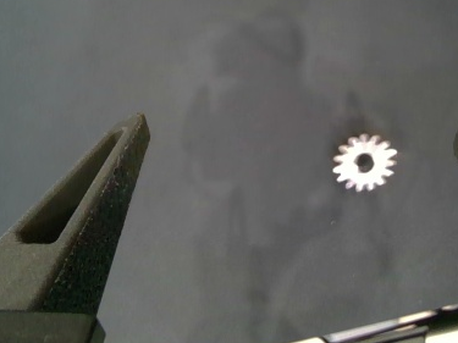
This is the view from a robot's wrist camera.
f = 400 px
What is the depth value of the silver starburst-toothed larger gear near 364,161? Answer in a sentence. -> I'd say 28.7 cm.
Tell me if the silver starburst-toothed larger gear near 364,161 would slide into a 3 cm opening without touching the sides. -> No
